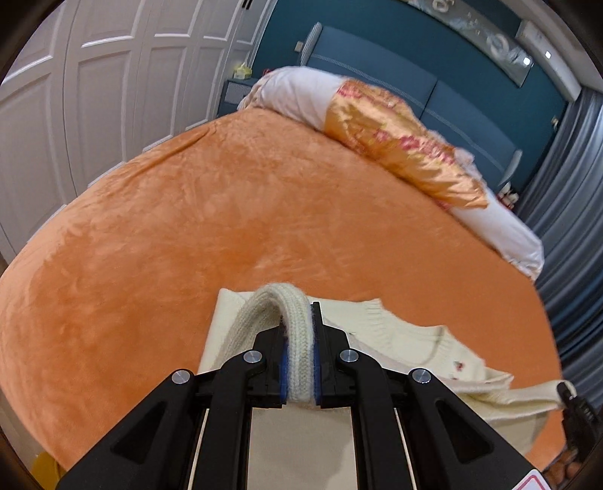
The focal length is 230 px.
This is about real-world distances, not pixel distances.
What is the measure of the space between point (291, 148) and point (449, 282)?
1.805ft

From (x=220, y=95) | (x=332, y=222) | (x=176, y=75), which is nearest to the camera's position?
(x=332, y=222)

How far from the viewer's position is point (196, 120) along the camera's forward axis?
4.351 ft

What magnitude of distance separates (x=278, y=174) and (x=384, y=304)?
0.35 meters

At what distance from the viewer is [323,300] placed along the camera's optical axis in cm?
30.8

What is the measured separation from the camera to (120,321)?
0.19 m

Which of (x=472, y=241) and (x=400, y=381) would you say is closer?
(x=400, y=381)

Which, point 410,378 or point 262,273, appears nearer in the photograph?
point 410,378

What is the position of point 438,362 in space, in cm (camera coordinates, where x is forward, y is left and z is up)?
(29.0, -21.3, -17.0)

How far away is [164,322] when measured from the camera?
0.21 meters

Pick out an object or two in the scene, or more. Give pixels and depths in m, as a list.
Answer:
- orange bed (225,225): 0.343 m
- cream sweater (415,339): 0.308 m

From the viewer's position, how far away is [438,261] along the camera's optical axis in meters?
0.51

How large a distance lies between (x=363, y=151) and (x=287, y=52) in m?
1.34

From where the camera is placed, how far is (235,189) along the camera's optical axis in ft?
1.35

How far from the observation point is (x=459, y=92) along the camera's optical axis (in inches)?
44.63

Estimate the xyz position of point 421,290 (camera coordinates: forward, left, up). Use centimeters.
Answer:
(40.6, -23.2, -7.3)

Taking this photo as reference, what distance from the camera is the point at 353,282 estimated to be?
1.187 feet

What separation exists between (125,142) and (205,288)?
111.0 centimetres
